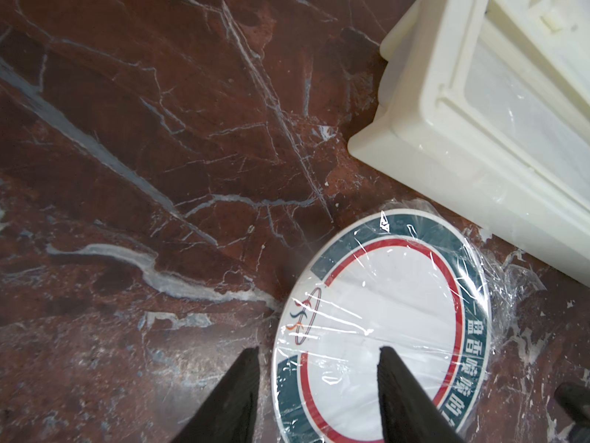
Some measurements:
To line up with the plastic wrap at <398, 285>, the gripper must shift right.
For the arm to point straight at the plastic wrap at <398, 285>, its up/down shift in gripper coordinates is 3.5 cm down.
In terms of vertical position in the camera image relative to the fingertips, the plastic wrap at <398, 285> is further up.
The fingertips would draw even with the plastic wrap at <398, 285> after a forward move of 8.2 cm.
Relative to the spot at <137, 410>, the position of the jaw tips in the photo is higher.
